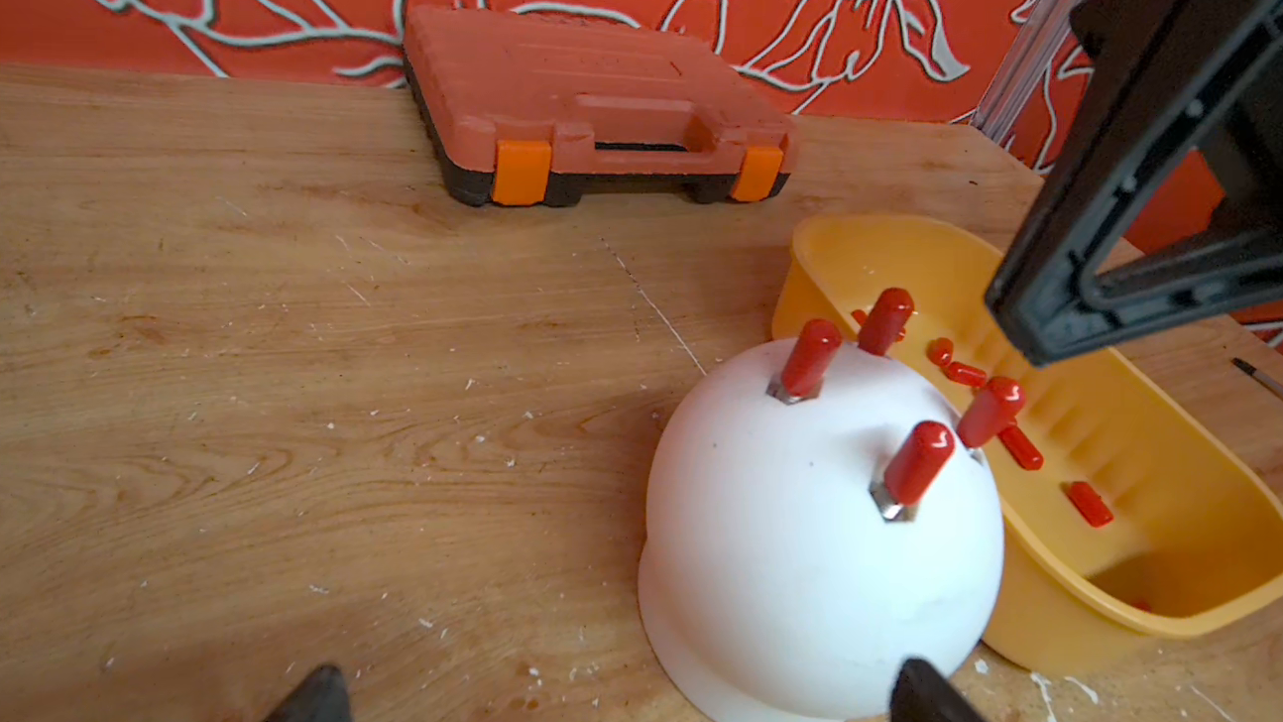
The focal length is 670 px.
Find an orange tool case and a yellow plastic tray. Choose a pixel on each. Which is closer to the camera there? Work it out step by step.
Orange tool case: pixel (560, 110), depth ~ 43.1 cm
Yellow plastic tray: pixel (1195, 556), depth ~ 32.2 cm
Depths: 32.2 < 43.1
Closer to the camera: yellow plastic tray
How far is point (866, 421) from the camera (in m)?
0.194
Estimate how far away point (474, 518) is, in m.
0.271
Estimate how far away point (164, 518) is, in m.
0.240
